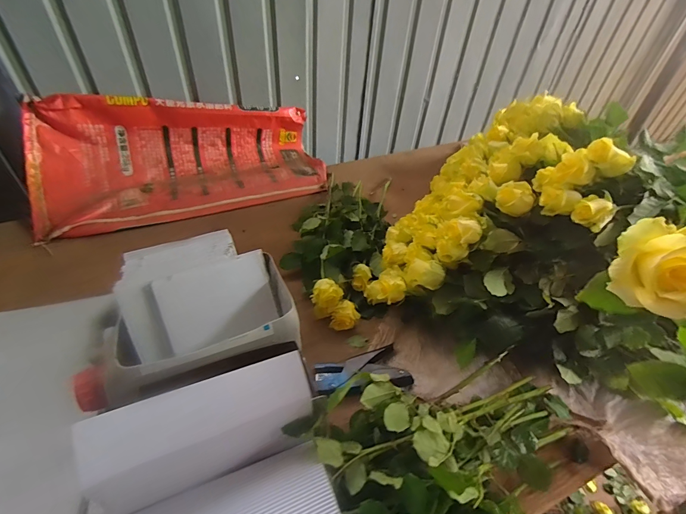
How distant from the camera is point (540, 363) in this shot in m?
0.581

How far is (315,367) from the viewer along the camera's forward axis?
0.560 metres

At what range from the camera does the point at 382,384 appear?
459mm

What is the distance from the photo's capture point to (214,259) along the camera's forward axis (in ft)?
1.733

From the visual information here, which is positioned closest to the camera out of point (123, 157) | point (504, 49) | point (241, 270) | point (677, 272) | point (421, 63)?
point (677, 272)

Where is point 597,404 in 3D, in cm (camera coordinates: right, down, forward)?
(40.2, 23.3, 55.7)

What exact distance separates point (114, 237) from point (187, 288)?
0.399 metres

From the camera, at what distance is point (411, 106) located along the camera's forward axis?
4.344ft

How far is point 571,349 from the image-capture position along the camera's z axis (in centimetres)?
59.0

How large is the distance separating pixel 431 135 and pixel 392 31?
454mm

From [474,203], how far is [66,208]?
890 millimetres

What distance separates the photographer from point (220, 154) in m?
1.046

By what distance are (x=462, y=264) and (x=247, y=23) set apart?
2.705 ft

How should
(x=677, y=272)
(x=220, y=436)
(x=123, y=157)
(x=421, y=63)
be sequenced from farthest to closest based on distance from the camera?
(x=421, y=63), (x=123, y=157), (x=220, y=436), (x=677, y=272)

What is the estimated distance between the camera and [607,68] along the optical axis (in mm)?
1688

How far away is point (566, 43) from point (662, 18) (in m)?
0.576

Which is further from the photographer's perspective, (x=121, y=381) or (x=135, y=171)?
(x=135, y=171)

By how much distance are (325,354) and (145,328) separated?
0.276 meters

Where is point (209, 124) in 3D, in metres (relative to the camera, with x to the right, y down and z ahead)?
(-0.379, -0.376, 1.001)

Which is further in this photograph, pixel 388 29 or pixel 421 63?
pixel 421 63

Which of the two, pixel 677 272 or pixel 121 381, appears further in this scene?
pixel 121 381

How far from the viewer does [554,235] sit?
0.540 metres

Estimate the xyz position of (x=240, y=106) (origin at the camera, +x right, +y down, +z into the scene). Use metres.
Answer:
(-0.288, -0.426, 0.996)
